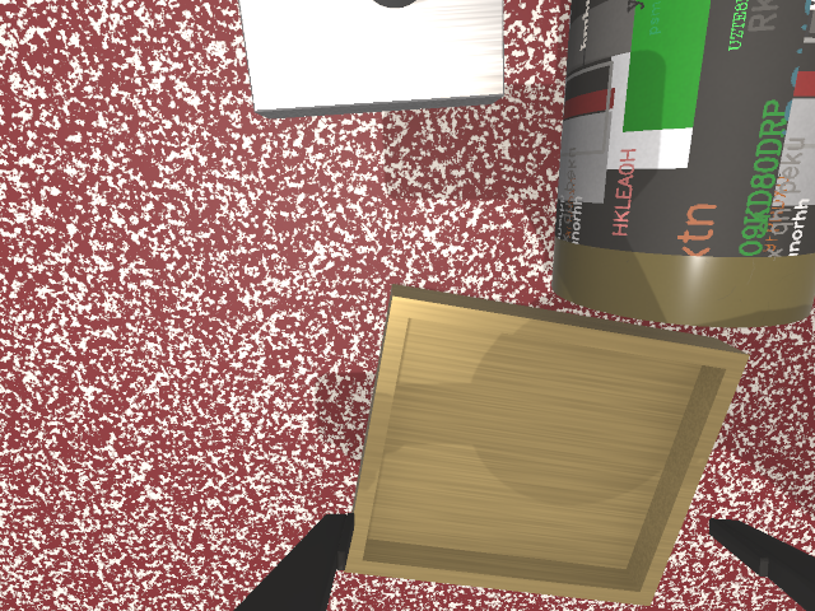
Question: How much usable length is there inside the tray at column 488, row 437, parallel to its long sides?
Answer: 0.104 m

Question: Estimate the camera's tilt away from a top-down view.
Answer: 16 deg

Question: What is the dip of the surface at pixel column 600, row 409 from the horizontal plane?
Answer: 0 deg

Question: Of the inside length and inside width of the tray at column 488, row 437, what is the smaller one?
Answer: 0.090 m

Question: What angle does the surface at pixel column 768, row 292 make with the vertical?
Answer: 85 deg

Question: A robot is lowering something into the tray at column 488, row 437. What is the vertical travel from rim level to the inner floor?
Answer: 0.010 m

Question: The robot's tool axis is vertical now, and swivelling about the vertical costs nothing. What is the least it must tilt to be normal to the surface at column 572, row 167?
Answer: 85 deg

